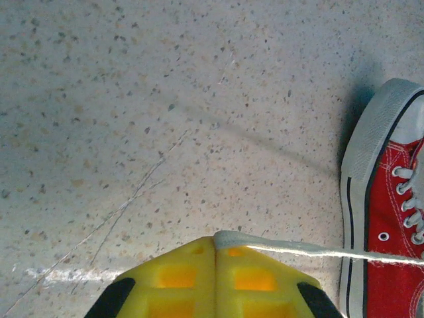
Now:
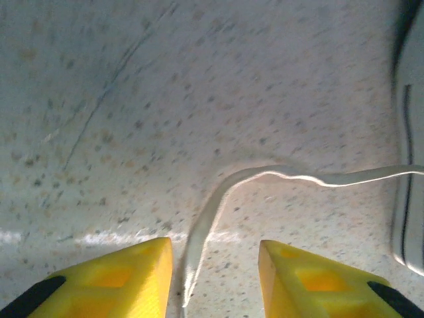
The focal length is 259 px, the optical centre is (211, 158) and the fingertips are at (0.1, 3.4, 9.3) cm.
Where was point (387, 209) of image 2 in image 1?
[335, 273]
